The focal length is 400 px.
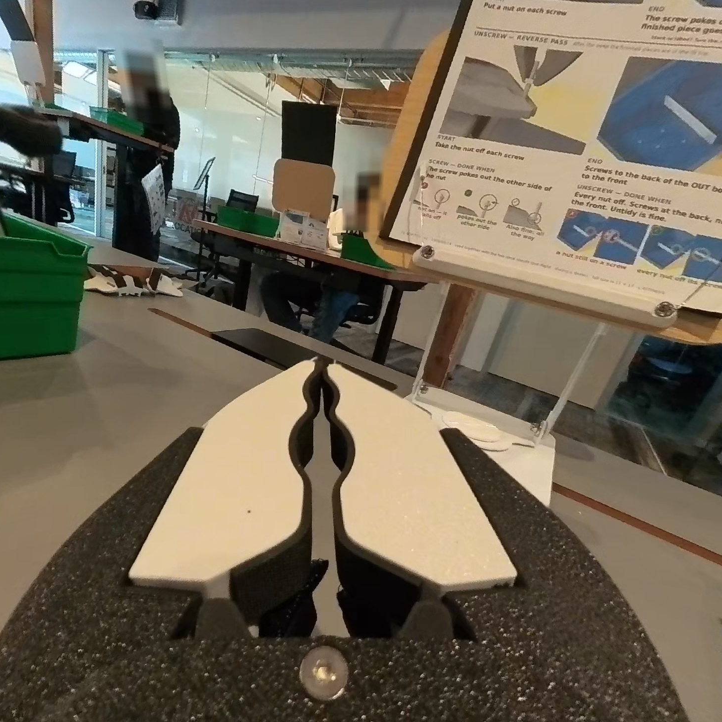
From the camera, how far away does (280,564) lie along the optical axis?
0.063 metres

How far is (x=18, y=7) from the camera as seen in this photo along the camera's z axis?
8.390ft

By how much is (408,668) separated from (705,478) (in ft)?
10.390

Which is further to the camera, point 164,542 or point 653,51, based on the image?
point 653,51

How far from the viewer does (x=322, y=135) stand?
1917 millimetres

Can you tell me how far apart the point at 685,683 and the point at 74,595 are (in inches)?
11.02

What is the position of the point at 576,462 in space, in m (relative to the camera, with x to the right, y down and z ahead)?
(0.226, 0.112, 0.443)

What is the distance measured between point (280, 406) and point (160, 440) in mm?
217

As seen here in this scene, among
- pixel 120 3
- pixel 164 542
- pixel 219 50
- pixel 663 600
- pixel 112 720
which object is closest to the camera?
pixel 112 720

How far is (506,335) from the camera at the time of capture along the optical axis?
12.384 ft

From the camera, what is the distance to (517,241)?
1.261 ft

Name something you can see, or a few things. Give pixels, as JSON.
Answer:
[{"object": "rounded wooden board", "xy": [399, 159]}, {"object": "clear stand", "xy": [493, 431]}]

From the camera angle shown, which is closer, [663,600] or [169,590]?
[169,590]

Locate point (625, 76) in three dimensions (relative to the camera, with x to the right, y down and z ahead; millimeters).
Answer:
(217, -233, 383)

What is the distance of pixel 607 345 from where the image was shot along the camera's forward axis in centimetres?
344.8

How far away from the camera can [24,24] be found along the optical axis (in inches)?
102.94

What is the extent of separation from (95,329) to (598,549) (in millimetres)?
532

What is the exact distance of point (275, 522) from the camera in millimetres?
68
